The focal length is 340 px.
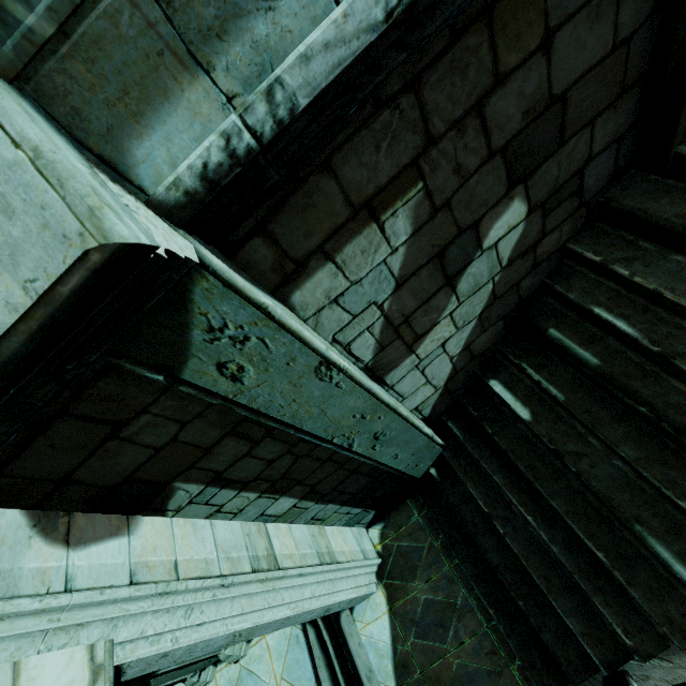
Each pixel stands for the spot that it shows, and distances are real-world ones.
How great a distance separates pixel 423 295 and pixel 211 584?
2534 millimetres

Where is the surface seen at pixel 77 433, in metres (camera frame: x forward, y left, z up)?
(1.93, 1.50, -0.51)

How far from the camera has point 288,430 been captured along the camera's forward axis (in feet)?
7.89

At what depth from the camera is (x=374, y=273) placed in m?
2.19

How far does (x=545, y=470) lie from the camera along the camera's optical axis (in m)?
3.29

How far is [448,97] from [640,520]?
128 inches

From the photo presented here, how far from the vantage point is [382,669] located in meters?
4.14

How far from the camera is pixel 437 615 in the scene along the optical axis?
4102 millimetres

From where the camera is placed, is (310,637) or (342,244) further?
(310,637)

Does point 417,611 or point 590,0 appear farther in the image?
point 417,611

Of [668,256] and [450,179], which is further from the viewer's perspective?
[668,256]

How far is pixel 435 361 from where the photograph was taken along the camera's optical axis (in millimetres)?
3287

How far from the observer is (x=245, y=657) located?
591 centimetres

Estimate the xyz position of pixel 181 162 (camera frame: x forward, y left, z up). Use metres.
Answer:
(1.15, 0.54, 0.61)

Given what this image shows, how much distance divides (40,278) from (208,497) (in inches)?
107

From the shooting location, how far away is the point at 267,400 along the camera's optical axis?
212 centimetres

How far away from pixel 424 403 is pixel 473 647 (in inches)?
110

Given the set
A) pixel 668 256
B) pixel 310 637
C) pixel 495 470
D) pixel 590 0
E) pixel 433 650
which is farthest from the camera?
pixel 310 637

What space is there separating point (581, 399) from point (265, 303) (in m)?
2.88

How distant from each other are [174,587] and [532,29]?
12.0 feet

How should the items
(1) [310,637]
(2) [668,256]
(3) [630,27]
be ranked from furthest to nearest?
(1) [310,637] > (2) [668,256] > (3) [630,27]

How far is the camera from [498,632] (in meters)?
3.77

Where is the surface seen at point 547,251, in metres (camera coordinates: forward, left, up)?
(2.93, -1.74, 0.78)
